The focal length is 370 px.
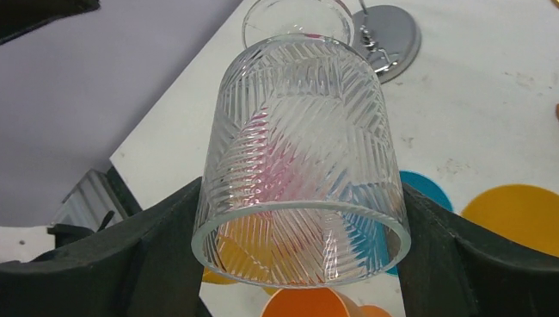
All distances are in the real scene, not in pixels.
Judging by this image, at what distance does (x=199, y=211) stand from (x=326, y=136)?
0.143 feet

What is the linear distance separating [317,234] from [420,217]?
45 millimetres

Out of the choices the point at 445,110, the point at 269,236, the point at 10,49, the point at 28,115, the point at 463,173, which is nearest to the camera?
the point at 269,236

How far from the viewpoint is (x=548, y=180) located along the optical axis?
38.1cm

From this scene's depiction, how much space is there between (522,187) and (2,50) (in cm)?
74.9

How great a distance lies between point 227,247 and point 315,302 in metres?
0.227

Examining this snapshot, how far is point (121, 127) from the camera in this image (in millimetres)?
817

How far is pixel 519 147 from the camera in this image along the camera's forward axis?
0.409m

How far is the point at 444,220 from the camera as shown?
0.318 feet

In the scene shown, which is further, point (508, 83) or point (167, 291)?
point (508, 83)

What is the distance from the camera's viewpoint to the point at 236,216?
100 millimetres

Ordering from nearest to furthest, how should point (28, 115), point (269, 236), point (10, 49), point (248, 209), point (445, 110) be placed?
point (248, 209)
point (269, 236)
point (445, 110)
point (10, 49)
point (28, 115)

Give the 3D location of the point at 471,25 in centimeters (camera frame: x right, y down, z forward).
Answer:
(27.5, -19.0, 50.3)

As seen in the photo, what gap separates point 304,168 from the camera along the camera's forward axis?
0.099 meters

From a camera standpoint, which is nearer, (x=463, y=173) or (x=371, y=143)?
(x=371, y=143)

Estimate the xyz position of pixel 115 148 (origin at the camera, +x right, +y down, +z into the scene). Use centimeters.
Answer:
(-35.1, -2.2, 83.3)

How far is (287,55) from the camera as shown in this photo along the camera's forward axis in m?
0.123

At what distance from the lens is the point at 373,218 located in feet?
0.325

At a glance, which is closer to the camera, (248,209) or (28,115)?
(248,209)

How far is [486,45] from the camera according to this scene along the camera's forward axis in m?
0.480

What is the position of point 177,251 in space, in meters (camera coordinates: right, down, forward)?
(-0.028, 0.026, 0.109)

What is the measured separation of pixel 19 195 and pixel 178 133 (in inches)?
13.12

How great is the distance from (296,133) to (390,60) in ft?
1.563
